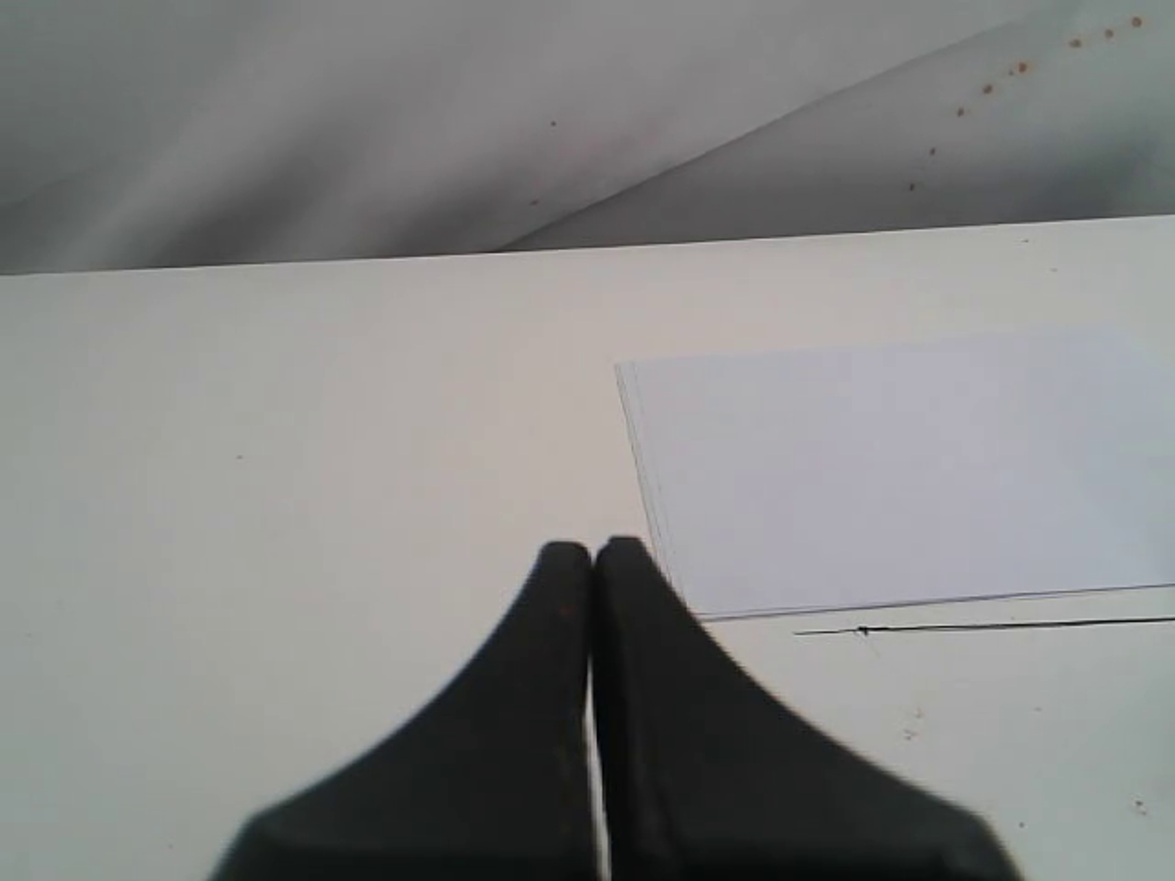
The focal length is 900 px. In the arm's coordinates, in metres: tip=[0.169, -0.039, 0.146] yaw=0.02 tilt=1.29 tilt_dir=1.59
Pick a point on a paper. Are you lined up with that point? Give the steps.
Paper: pixel (1001, 463)
Spot straight below the gripper: below the image
Offset right in the image ≈ 0.202 m
Offset up in the image ≈ 0.263 m
Image right, in the arm's axes = (cos(yaw), sin(yaw)) = (cos(0.02), sin(0.02)) = (1.000, 0.020)
Image up, in the arm's axes = (-sin(yaw), cos(yaw)) = (-0.020, 1.000)
Move = offset right · image right + offset up · image up = 0.202 · (1.000, 0.020) + 0.263 · (-0.020, 1.000) = (0.197, 0.267) m
New position = tip + move = (0.169, -0.039) + (0.197, 0.267) = (0.366, 0.228) m
Distance to move = √(0.197² + 0.267²) = 0.332 m
Lined up (within 0.02 m)? 0.332 ≥ 0.02, so no
